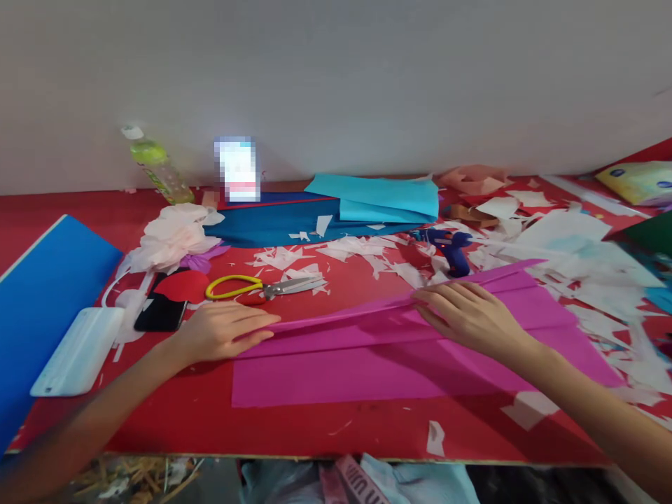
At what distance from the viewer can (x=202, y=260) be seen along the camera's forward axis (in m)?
0.382

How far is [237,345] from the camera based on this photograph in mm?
223

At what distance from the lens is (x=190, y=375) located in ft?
0.881

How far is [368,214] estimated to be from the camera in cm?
49.9

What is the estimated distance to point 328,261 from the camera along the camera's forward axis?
42.9 centimetres

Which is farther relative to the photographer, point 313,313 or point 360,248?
point 360,248

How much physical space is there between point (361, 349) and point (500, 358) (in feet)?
0.476

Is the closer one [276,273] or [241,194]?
[276,273]

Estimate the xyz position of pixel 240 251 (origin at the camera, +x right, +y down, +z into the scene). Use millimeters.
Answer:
(-189, 0, 412)

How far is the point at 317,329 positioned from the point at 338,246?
0.206 meters

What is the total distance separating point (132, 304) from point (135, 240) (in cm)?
22.8

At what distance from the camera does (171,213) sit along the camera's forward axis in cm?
40.3

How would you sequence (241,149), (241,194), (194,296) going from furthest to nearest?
(241,194) > (241,149) > (194,296)

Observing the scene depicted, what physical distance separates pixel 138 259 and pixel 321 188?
0.422m

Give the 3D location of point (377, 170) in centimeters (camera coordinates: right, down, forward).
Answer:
(9.3, -25.8, 56.8)

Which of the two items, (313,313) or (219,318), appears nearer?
(219,318)

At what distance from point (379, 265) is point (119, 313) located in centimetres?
46.7

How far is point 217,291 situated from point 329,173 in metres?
0.437

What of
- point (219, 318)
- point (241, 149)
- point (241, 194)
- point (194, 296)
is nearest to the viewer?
point (219, 318)

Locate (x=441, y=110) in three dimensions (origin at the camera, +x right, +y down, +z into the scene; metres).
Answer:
(0.230, -0.423, 0.575)

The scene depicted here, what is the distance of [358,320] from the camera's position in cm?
35.1

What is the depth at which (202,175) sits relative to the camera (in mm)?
491

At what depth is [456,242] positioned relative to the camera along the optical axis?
40.8 centimetres
